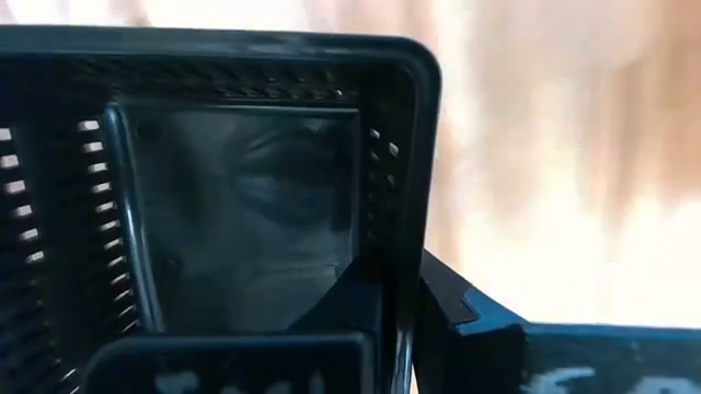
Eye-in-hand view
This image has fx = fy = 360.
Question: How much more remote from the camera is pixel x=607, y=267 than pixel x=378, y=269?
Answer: 6.7 cm.

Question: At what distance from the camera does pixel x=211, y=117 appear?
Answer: 12.8 cm.

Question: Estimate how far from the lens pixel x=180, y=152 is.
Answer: 13.3 cm.

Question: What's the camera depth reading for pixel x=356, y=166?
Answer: 13.2 cm.

